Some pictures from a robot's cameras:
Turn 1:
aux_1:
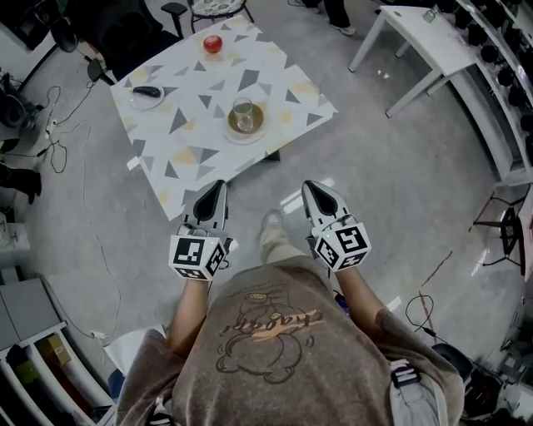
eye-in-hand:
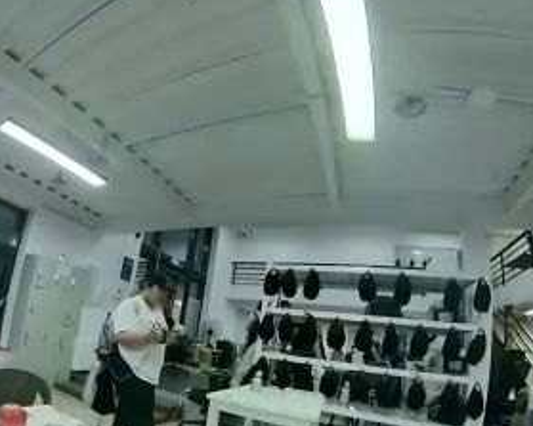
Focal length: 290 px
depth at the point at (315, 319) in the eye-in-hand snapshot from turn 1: 2.53 m
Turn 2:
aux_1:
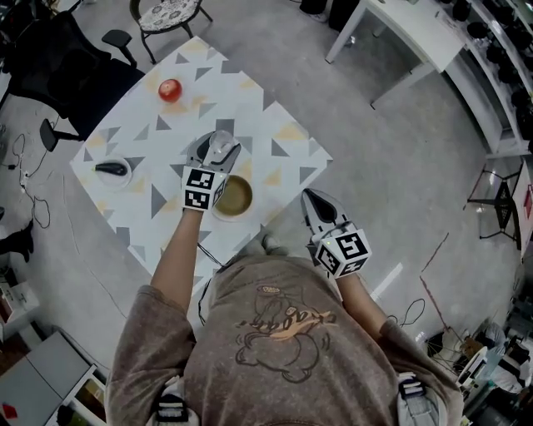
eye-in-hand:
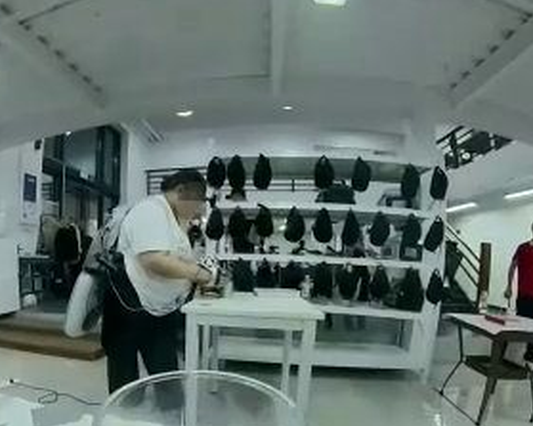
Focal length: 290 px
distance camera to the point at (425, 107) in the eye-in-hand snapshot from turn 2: 3.14 m
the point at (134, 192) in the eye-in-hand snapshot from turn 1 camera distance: 3.71 m
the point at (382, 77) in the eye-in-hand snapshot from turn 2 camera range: 3.14 m
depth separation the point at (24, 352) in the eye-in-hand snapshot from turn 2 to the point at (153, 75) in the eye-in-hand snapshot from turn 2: 0.97 m
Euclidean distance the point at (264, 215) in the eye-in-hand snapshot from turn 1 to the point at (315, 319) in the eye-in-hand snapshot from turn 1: 1.63 m
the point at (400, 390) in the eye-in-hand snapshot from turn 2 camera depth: 2.04 m
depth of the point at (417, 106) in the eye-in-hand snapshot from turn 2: 3.23 m
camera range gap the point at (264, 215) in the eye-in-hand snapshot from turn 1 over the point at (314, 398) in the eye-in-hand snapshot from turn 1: 2.11 m
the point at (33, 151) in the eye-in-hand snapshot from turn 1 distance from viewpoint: 2.76 m
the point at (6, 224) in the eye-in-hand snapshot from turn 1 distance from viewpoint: 3.02 m
